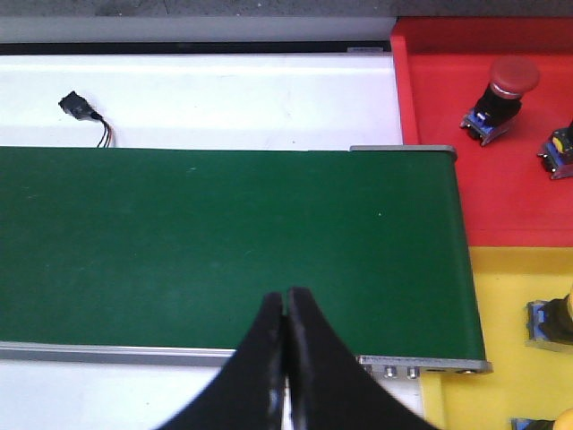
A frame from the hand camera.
### Would a person facing the camera need to reach to their right to get the yellow plastic tray @ <530, 382>?
no

### If this photo were rotated 180 degrees, would the red plastic tray @ <514, 206> end up left of centre?
yes

